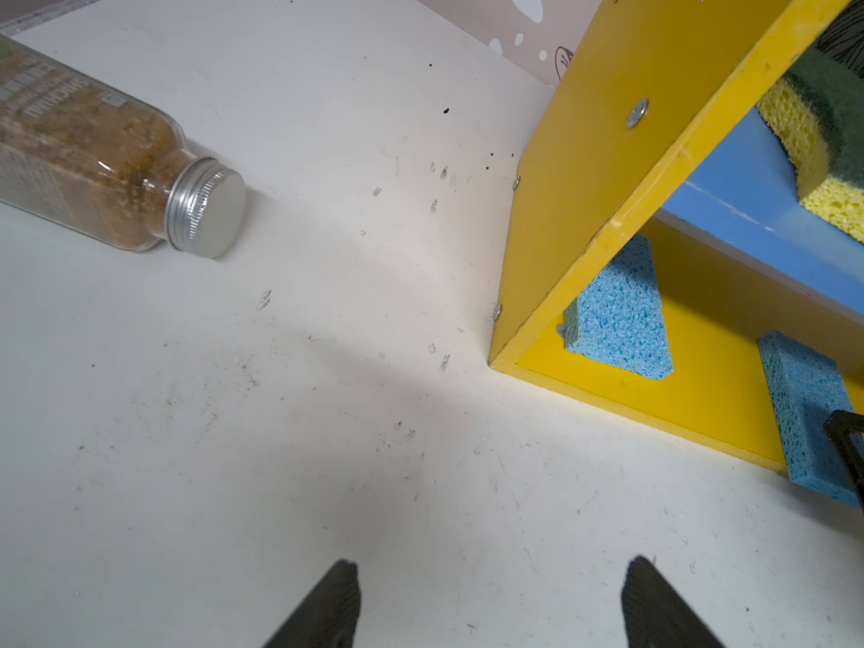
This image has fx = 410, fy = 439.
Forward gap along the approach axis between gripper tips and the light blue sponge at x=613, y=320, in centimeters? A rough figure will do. Around 19 cm.
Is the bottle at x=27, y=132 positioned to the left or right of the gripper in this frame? Left.
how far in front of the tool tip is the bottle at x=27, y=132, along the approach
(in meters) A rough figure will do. Around 0.11 m.
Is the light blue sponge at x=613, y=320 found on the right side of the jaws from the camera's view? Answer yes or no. Yes.
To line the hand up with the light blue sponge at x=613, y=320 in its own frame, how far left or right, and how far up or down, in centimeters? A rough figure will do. Right by 9 cm, down by 2 cm.
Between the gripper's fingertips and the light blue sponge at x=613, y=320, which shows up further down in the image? The gripper's fingertips.
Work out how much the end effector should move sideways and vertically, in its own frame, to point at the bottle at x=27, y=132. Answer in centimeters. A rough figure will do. Left by 17 cm, up by 9 cm.
